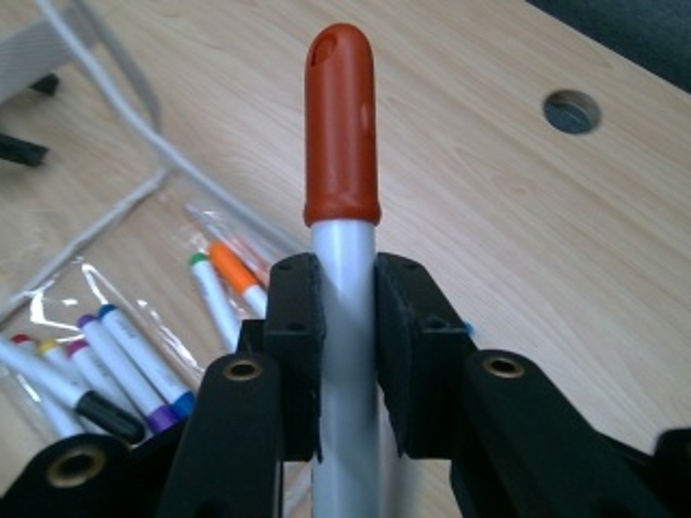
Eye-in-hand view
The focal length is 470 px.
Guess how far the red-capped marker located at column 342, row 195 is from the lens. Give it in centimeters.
10.7cm
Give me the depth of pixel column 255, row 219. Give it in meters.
0.365m
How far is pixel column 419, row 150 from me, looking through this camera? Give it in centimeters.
39.9cm
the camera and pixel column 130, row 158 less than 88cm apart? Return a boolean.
true
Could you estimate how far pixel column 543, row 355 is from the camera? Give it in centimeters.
33.8cm
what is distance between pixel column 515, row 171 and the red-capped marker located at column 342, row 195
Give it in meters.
0.325m
